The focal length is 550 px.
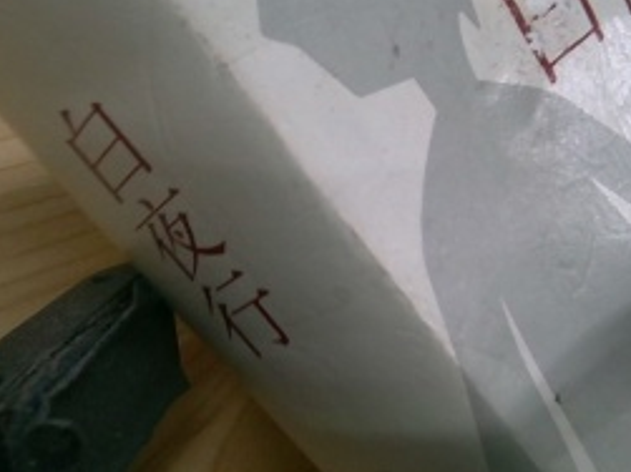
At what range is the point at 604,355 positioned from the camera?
72 millimetres

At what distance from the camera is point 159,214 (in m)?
0.07

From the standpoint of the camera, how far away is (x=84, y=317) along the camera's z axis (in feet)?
0.23

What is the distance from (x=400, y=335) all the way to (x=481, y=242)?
0.02 meters

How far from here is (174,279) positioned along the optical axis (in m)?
0.07

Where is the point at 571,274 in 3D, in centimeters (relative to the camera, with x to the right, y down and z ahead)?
(3.6, 0.5, 7.2)

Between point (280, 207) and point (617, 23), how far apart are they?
68mm

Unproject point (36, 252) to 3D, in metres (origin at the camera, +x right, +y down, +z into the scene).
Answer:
(-0.057, 0.003, 0.119)

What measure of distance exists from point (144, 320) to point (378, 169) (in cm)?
3.8

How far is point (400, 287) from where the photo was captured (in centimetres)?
6.2

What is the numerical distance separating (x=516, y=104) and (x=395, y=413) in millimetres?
45

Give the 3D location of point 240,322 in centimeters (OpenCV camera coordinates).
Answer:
(-0.9, 1.1, 7.1)

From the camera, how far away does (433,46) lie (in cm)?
7.0

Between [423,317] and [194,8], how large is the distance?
0.04 meters

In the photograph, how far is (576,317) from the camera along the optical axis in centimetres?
7.1

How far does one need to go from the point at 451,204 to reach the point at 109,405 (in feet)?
0.16

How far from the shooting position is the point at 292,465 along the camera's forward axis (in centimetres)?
11.7

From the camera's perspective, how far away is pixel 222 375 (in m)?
0.12
